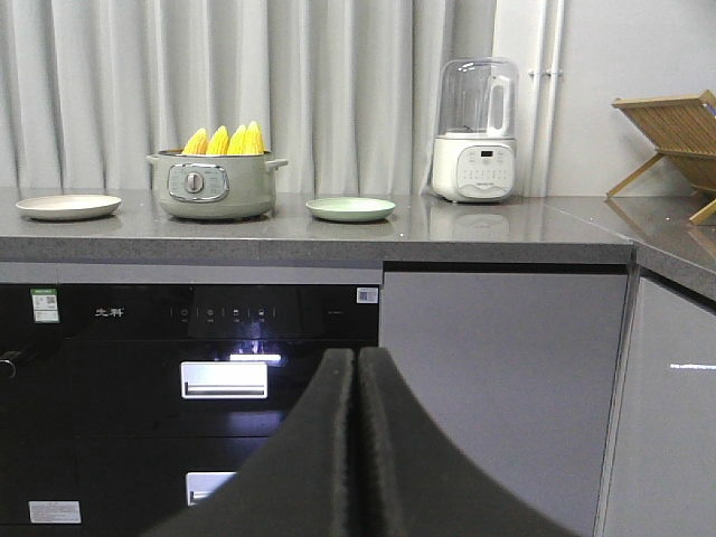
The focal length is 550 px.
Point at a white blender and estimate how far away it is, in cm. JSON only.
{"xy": [473, 153], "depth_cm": 139.8}
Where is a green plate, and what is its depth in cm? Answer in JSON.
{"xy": [354, 213], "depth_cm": 113.5}
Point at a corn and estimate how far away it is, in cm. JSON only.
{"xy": [195, 145], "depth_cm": 122.6}
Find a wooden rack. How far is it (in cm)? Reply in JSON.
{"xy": [679, 123], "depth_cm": 132.5}
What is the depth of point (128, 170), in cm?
159.3
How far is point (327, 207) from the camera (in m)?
1.245
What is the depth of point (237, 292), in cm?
103.5
